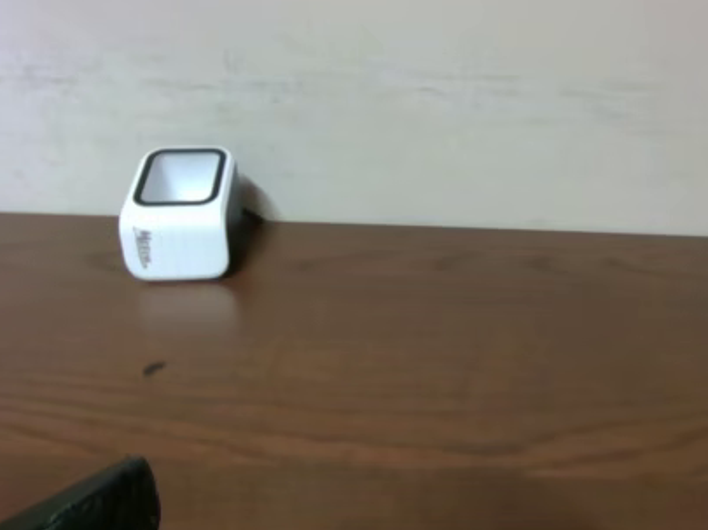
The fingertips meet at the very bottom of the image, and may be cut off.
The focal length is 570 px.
[request] Is the separation between the white barcode scanner and the tool tip below 0.7 meters? True or false?
[reply] True.
